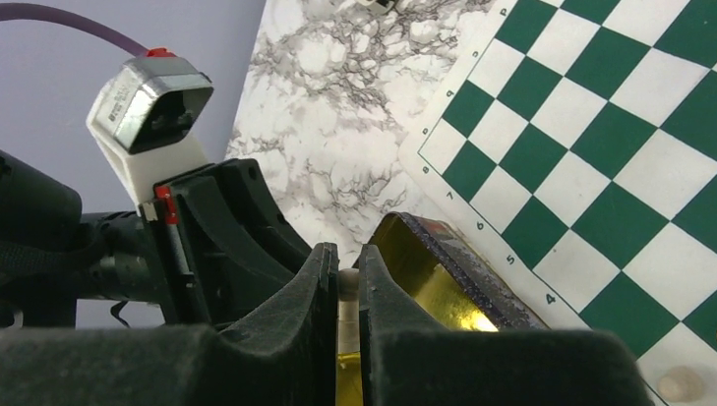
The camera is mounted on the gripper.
Relative to the camera, pixel [182, 171] sits at a depth of 23cm.
From where the picture was taken, pixel [510, 44] is about 32cm away.
The scene depth at pixel [167, 8] is 65cm.
Of pixel [709, 211] and pixel [442, 4], the more distant from the viewpoint is pixel [442, 4].
In terms of distance to the camera, between pixel [78, 156] and pixel [474, 254] the larger belongs to pixel [78, 156].
